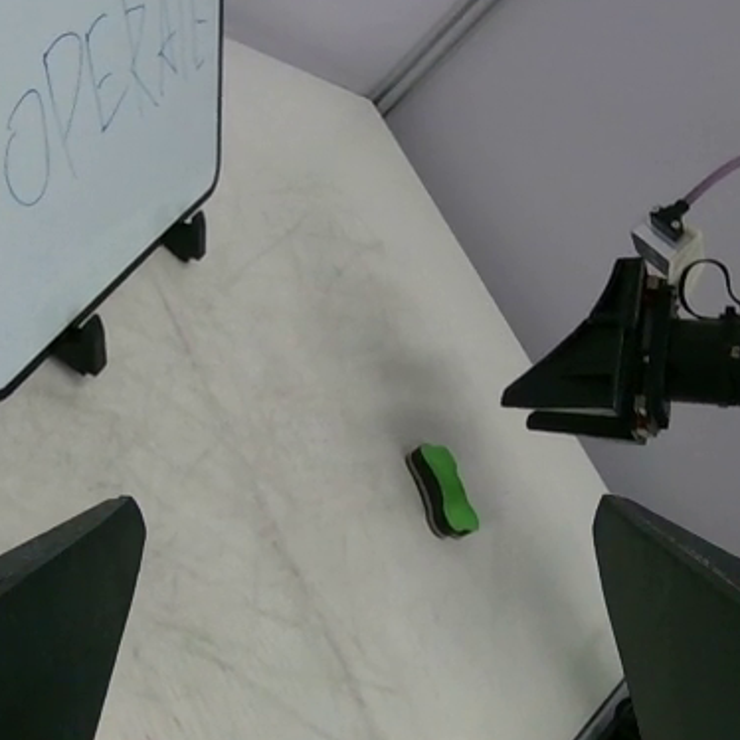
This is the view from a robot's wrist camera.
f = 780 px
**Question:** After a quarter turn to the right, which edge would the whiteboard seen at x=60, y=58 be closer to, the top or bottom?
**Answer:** top

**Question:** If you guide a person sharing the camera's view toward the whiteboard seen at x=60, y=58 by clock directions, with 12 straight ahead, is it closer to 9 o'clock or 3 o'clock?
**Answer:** 9 o'clock

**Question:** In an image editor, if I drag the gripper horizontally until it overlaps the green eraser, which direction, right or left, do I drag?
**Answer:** right

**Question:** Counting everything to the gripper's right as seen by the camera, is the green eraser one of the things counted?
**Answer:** yes

